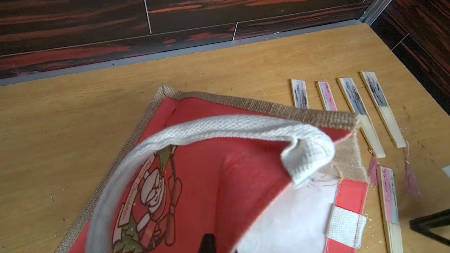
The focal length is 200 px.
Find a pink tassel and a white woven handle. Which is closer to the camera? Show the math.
Pink tassel: at (372, 169), depth ≈ 43.4 cm
White woven handle: at (309, 152), depth ≈ 8.2 cm
Depths: 8.2 < 43.4
Closer: white woven handle
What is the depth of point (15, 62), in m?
0.42
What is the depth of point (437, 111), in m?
0.53
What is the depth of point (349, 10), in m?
0.62
